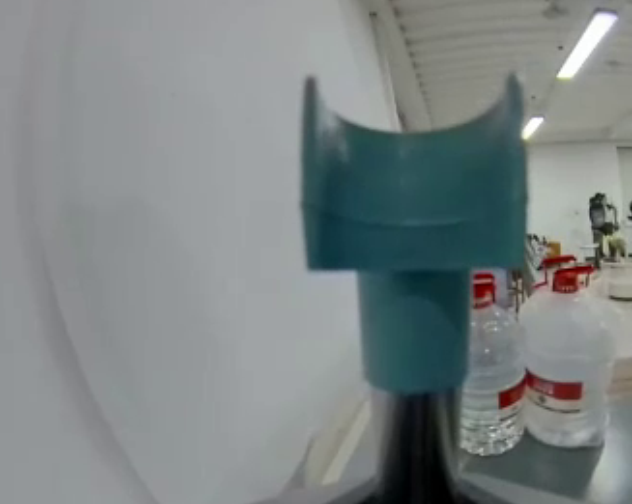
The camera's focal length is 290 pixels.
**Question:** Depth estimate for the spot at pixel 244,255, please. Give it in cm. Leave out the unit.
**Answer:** 46.0

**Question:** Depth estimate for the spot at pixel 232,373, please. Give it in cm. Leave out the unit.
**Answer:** 37.4

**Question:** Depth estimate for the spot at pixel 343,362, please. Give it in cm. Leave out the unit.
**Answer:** 64.1

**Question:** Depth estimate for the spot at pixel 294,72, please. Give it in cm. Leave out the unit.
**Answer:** 73.5

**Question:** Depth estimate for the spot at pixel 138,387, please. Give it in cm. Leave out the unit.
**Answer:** 26.6

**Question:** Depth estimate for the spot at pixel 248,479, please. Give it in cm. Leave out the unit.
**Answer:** 32.5

